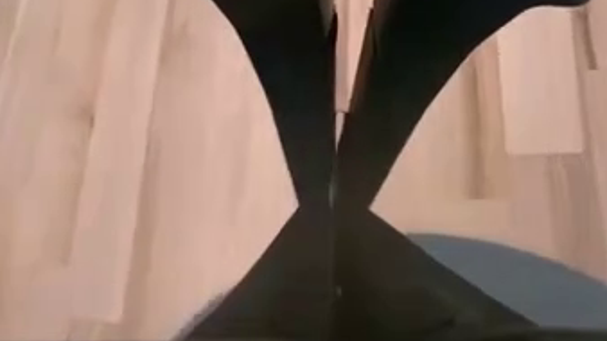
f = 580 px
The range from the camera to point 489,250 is 12.9 inches.
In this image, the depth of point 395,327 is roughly 2.7 inches.
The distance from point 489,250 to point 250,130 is 6.4 inches.
